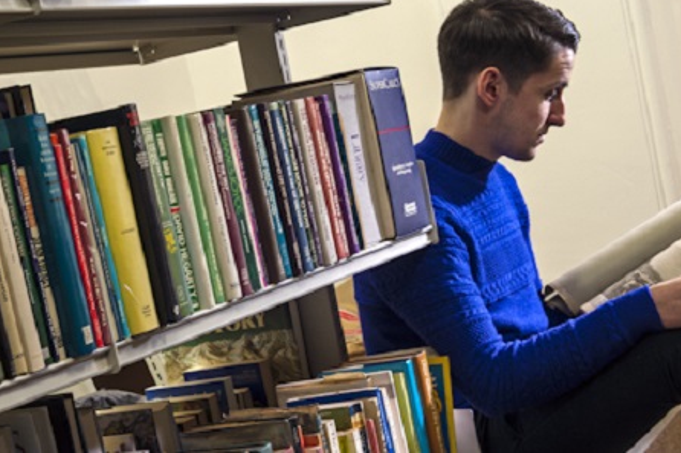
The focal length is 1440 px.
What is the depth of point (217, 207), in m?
1.656
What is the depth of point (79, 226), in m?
1.437
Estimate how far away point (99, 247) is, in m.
1.476
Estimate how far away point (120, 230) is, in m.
1.514
